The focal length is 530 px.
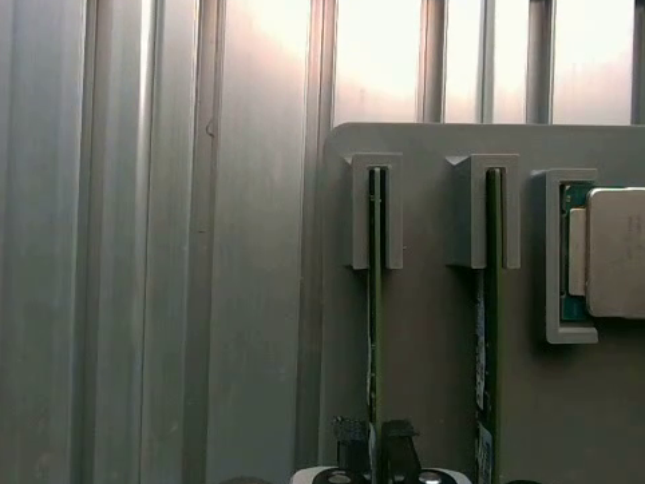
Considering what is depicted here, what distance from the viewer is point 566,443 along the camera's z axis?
180 millimetres

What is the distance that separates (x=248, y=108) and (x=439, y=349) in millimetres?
108

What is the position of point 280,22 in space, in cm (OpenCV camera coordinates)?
(-1.5, -7.9, 18.9)

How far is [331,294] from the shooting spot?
0.185 metres

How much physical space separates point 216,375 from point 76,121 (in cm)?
10.3

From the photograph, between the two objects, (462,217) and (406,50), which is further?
(406,50)

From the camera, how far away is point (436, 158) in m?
0.182

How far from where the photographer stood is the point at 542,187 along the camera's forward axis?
0.175 meters

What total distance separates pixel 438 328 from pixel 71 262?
13.1 cm

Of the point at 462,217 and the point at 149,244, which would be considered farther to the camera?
the point at 149,244

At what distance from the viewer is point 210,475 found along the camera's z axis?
0.188 m

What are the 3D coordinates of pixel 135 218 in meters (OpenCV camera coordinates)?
(-0.066, -0.008, 0.190)

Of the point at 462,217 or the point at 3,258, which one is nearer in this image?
the point at 462,217

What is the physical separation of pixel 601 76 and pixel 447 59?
5.8 centimetres

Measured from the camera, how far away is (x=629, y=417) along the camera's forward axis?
7.09 inches

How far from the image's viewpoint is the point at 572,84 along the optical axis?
188 mm

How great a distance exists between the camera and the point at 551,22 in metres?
0.188

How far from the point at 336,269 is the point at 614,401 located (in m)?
0.109

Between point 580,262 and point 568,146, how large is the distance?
43 mm

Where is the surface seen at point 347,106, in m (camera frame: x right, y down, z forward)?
(0.009, -0.048, 0.188)

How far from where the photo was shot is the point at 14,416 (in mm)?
189
